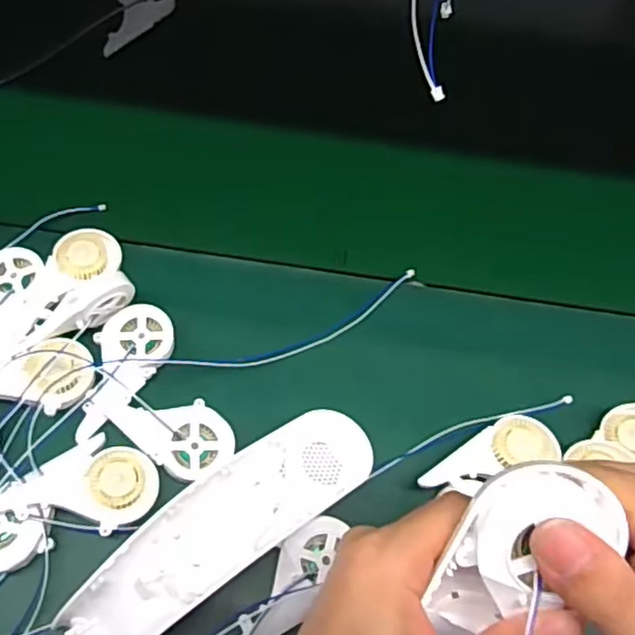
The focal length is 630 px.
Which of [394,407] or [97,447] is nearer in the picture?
[97,447]

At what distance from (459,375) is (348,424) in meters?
0.096

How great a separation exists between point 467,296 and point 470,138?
57.2 centimetres

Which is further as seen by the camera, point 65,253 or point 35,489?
point 65,253

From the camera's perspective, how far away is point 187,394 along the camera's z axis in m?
0.387

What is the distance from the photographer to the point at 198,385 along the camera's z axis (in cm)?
39.6

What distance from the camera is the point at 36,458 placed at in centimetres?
34.8

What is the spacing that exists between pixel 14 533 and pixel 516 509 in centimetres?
26.8

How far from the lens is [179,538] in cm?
33.0

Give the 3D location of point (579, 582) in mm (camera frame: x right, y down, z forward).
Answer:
(82, 83, 202)

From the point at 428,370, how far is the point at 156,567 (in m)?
0.219

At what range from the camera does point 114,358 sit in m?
0.386

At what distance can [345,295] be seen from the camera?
17.56 inches

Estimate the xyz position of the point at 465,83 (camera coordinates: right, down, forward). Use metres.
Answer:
(0.214, -0.339, 0.939)

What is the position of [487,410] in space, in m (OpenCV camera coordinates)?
(0.111, 0.062, 0.423)

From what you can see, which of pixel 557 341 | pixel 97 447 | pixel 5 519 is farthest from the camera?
pixel 557 341

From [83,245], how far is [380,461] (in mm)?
246

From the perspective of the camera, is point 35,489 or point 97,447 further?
point 97,447

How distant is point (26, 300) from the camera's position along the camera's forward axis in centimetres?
39.8

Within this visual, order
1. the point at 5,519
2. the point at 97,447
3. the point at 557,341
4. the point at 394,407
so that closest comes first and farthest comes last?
the point at 5,519, the point at 97,447, the point at 394,407, the point at 557,341

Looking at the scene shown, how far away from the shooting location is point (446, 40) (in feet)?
2.897

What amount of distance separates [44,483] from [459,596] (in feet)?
0.762

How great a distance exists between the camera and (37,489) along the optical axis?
0.342 meters
